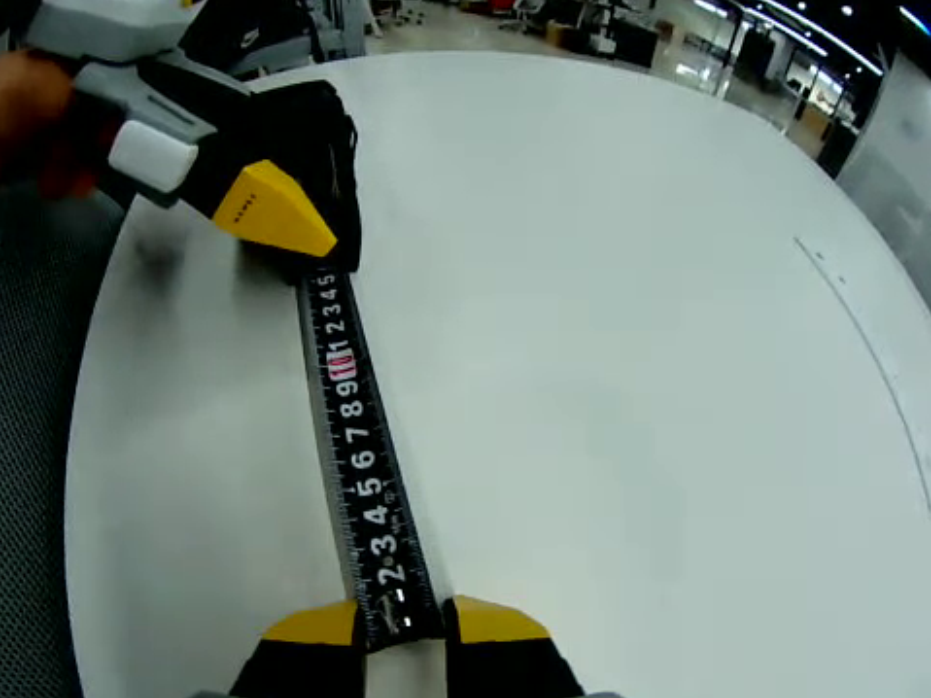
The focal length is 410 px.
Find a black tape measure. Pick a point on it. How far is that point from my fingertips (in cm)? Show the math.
Where the fingertips would meet: at (420, 594), depth ≈ 12.5 cm
Black tape measure: at (374, 523), depth ≈ 12.4 cm
Ahead = object depth - fingertip depth = 12.4 - 12.5 = -0.1 cm
Right of the fingertips ≈ -1.5 cm
Down from the fingertips ≈ -2.6 cm
Total distance = sqrt(ahead^2 + right^2 + down^2) = sqrt((-0.1)^2 + (-1.5)^2 + (-2.6)^2) = 3.0 cm
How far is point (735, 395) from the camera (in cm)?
16.2
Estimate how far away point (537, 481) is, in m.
0.147
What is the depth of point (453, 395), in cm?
16.4
